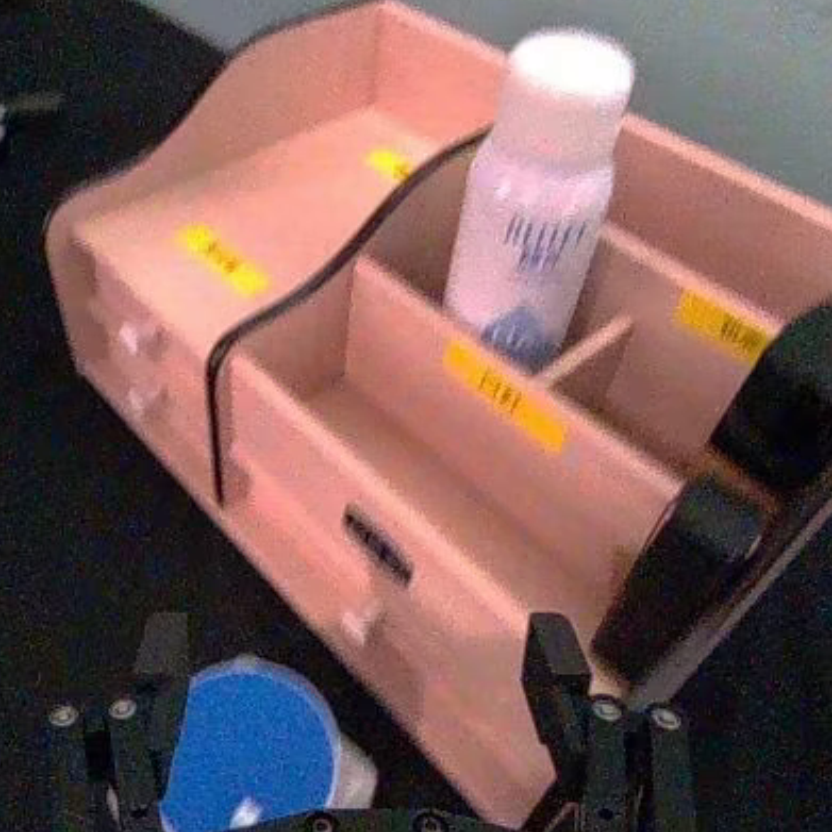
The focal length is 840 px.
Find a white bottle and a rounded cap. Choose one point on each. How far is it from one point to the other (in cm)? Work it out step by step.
White bottle: at (539, 188), depth ≈ 24.0 cm
Rounded cap: at (567, 88), depth ≈ 22.2 cm
Difference across the image ≈ 2.3 cm
Depth difference = 24.0 − 22.2 = 1.8 cm
Straight-line distance = √(difference across the image² + depth difference²) = √(2.3² + 1.8²) = 2.9 cm
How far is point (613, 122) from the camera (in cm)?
23.1
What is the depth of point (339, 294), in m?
0.308
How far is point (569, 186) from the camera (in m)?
0.240
